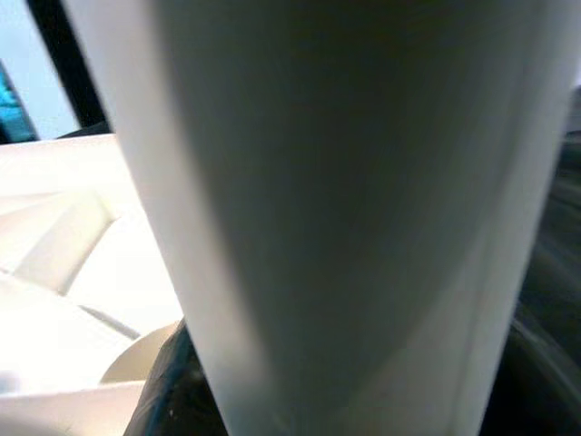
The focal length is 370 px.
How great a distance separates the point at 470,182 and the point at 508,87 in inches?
0.49

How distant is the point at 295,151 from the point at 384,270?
0.021m

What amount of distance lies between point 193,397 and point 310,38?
58 millimetres

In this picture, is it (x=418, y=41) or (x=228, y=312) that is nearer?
(x=418, y=41)

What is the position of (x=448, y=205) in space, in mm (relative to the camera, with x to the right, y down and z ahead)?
(21, -1, 49)

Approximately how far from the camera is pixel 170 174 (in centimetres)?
5.3

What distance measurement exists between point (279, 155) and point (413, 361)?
39mm

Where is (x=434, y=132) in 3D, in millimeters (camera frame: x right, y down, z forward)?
(17, -10, 44)

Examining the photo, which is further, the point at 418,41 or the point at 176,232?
the point at 176,232

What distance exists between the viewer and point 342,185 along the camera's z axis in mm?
45

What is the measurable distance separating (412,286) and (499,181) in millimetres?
19

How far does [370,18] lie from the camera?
0.035 metres

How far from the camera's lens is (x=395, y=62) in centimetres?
3.7

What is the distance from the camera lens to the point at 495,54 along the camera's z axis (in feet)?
0.133

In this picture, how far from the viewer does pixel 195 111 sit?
4.6 cm

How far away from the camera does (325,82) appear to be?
0.038m

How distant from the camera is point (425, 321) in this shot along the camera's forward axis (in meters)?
0.056

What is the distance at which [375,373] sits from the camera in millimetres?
58

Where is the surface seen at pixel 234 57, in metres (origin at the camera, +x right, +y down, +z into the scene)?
(-0.006, -0.017, 0.039)
